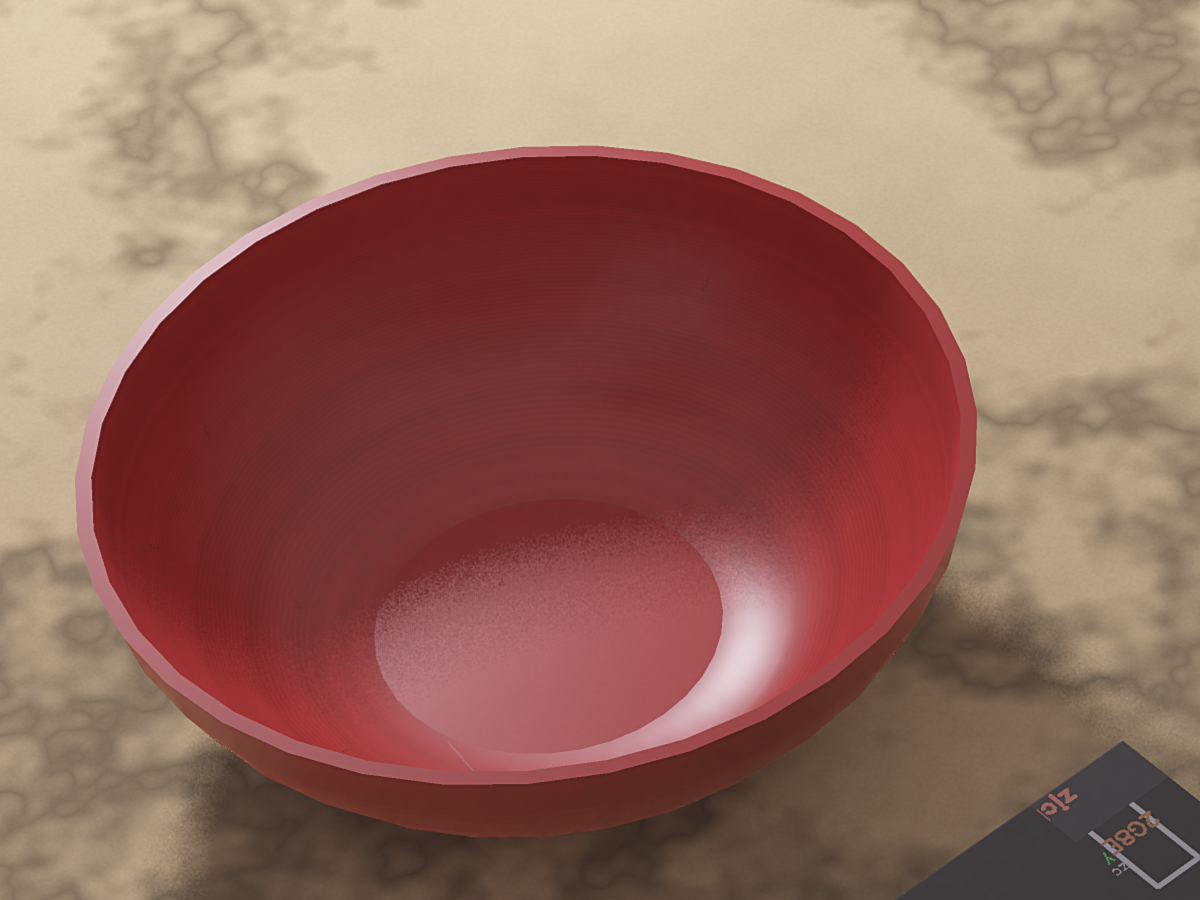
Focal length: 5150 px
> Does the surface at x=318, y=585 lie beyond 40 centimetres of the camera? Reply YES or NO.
YES
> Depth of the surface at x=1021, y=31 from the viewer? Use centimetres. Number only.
108.4
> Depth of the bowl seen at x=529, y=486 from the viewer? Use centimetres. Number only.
99.3
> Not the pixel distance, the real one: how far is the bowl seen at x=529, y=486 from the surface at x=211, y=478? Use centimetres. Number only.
6.3
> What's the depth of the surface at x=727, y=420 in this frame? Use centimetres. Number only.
99.0
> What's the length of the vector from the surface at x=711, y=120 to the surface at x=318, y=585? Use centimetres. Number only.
15.4
